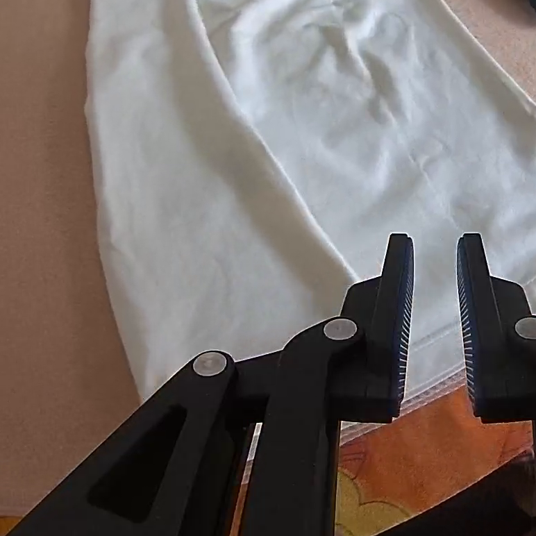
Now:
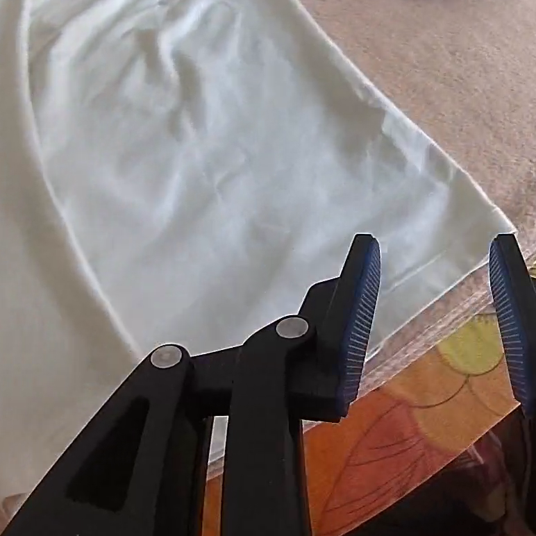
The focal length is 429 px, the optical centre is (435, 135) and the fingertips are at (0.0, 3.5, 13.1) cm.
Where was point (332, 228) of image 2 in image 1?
[518, 208]
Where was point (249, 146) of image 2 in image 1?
[444, 138]
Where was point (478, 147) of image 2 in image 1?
out of view
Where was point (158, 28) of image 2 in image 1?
[340, 26]
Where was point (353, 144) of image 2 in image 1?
[525, 146]
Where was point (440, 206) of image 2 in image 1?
out of view
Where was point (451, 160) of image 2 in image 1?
out of view
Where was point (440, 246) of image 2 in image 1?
out of view
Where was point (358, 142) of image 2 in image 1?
[529, 146]
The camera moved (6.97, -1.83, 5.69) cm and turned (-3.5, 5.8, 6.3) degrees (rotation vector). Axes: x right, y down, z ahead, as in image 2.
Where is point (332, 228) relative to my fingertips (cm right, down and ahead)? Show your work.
Same point in image 1: (518, 208)
Lens distortion: small
With the camera's turn undone = (518, 208) rotated by (3.5, -5.8, -6.3) degrees = (479, 173)
Disparity in x = 479 − 332 = 147 px
Pixels from centre = 479 − 435 = 44 px
Depth = (focal length × move right − pixels from centre × move ahead) ÷ disparity = (429 × 6.97 − 44 × 5.69) ÷ 147 = (2990.13 − 250.36) ÷ 147 = 2739.77 ÷ 147 = 18.6 cm
Right of the camera ≈ -4.7 cm
Down from the camera ≈ 4.2 cm
From the fingertips = (right, down, depth) − fingertips = (-4.7, 4.2, 18.6) − (0.0, 3.5, 13.1) = (-4.7, 0.7, 5.5) cm
Would closing now pinch that exact spot? no
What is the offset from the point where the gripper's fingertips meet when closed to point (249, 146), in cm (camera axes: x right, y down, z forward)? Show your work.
Same point in image 1: (444, 138)
Lens distortion: too large to triangulate
Estimated depth ≈ 19.4 cm
Right of the camera ≈ -9.0 cm
Down from the camera ≈ 0.5 cm
From the fingertips = (right, down, depth) − fingertips = (-9.0, 0.5, 19.4) − (0.0, 3.5, 13.1) = (-9.0, -3.0, 6.3) cm
Would closing now pinch that exact spot? no
